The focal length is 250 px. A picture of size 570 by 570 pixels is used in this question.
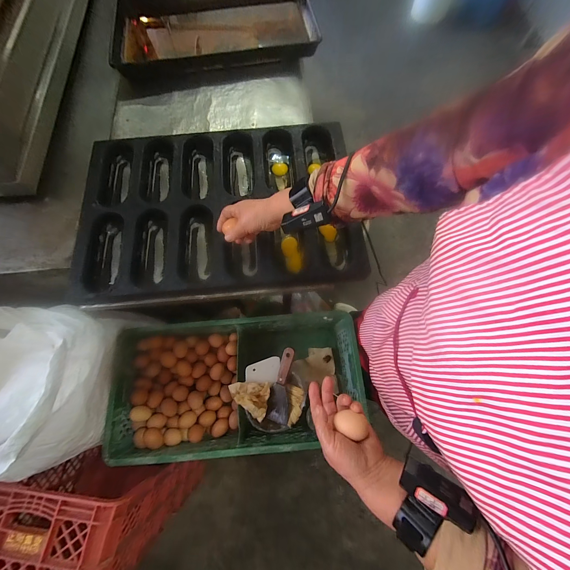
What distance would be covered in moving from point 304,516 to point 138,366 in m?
0.89

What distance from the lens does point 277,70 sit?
0.78 metres

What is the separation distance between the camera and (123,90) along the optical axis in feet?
2.39

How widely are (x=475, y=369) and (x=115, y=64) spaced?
1.04 m

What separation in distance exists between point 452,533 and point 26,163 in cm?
103.5

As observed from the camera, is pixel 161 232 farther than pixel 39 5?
No

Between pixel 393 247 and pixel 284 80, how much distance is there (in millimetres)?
915

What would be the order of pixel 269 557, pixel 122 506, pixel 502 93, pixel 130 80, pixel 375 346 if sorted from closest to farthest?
1. pixel 502 93
2. pixel 375 346
3. pixel 122 506
4. pixel 130 80
5. pixel 269 557

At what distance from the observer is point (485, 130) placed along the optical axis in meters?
0.21

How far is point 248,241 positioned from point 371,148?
0.26 m

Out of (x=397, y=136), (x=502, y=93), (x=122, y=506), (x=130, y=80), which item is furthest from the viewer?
(x=130, y=80)

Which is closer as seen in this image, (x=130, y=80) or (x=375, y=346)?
(x=375, y=346)

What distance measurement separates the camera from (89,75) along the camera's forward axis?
0.82 m

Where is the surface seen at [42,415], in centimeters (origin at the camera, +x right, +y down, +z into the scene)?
(-44.4, 24.0, 45.5)

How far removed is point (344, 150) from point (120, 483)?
1.21 m

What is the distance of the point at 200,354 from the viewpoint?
76.8 cm

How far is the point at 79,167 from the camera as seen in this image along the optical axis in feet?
2.18

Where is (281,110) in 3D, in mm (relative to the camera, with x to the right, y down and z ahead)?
(-9, -483, 689)

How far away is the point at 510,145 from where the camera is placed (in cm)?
20.0

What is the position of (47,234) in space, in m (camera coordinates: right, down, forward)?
(-0.591, -0.126, 0.618)

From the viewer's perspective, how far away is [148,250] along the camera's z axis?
549 mm

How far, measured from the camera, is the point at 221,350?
0.77 meters

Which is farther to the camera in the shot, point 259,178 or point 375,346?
point 259,178
